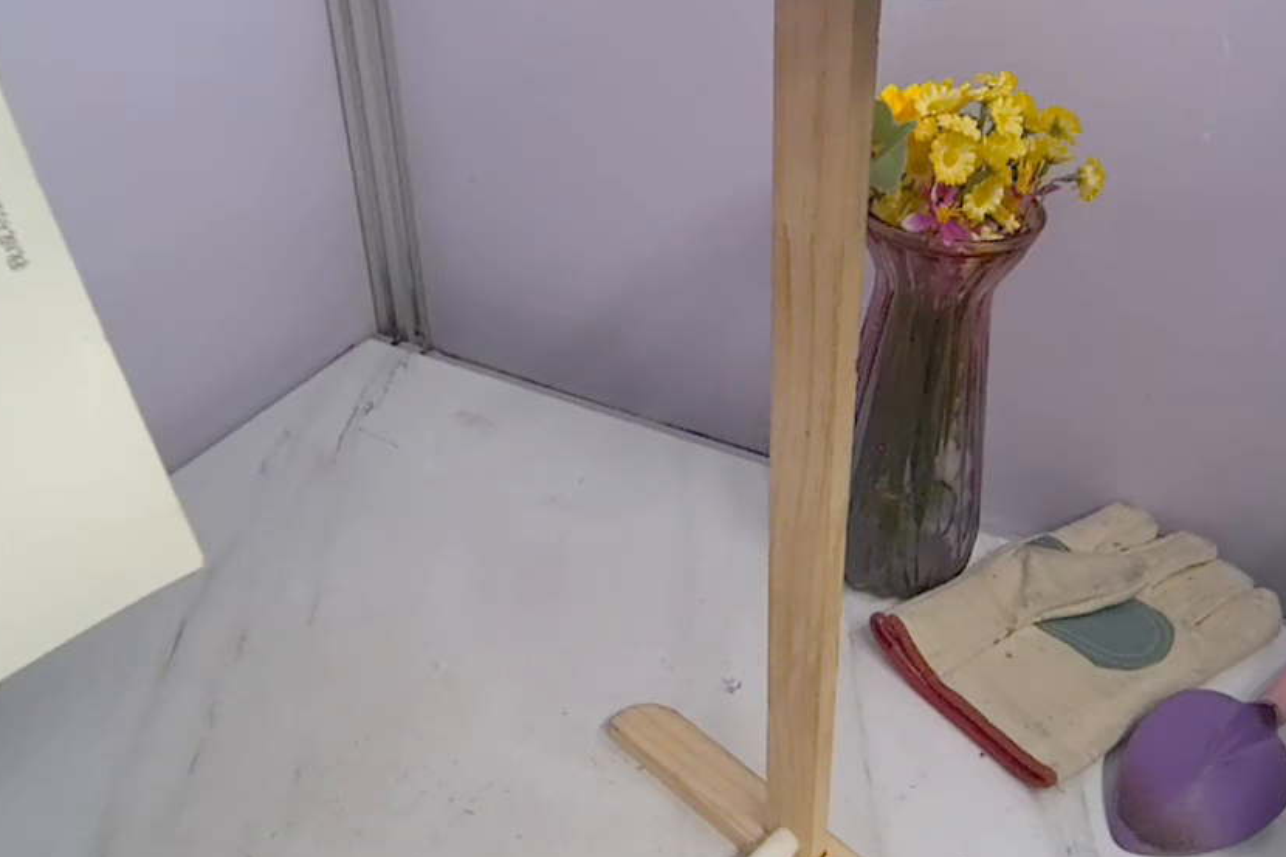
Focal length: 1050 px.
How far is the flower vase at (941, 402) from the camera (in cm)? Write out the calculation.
Physical size ≈ 19.8 cm
Endpoints: (927, 587), (954, 243)
Size in pixels = √((954 − 927)² + (587 − 243)²) = 345 px
Distance from the camera = focal length × physical size / size in pixels = 1050 × 19.8 / 345 = 60.3 cm
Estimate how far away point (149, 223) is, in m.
0.644
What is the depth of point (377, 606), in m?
0.608
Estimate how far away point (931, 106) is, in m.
0.497
